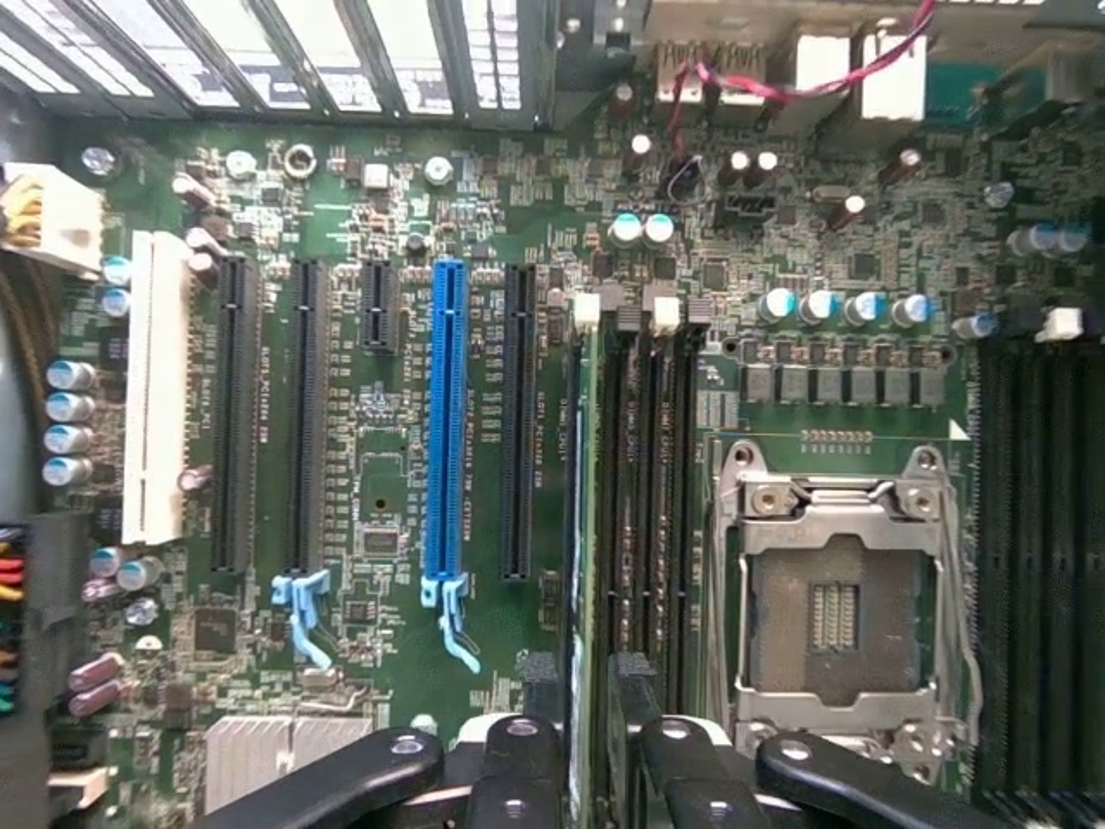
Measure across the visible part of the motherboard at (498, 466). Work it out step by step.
True size: about 27.4 cm
Edges: (52, 468), (978, 464)
Apparent size = sqrt((978 - 52)^2 + (468 - 464)^2) = 926 px
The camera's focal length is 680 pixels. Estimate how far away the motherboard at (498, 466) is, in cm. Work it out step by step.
Distance = focal length * true size / apparent size = 680 * 27.4 / 926 = 20.1 cm
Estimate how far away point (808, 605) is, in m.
0.20
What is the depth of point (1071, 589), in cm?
20.7
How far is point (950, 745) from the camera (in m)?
0.20
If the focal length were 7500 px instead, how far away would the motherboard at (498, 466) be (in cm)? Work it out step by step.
Distance = focal length * true size / apparent size = 7500 * 27.4 / 926 = 221.9 cm
